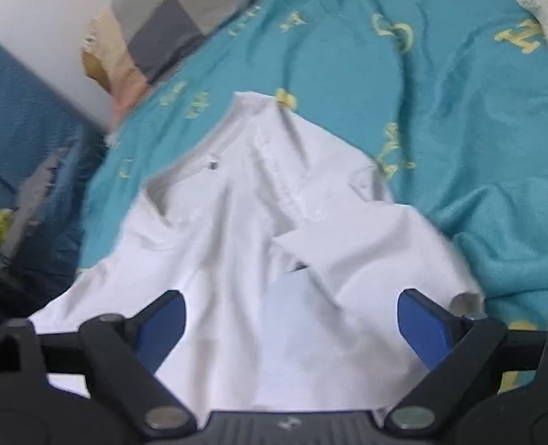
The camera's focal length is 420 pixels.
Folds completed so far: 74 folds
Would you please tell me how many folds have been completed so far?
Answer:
So far, 74 folds have been completed.
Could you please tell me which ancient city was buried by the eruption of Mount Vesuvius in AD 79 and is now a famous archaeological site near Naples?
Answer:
The city was Pompeii.
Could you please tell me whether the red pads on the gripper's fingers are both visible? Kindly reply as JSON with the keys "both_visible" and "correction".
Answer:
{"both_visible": true, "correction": "The pads are blue, not red."}
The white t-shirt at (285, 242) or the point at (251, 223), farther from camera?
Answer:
point at (251, 223)
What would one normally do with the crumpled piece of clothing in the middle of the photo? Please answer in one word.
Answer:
Wear
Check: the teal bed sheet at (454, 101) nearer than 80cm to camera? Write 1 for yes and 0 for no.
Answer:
1
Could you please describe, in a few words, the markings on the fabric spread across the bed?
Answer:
Scattered yellow letter-like markings
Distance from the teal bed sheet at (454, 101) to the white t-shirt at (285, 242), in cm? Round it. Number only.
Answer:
20
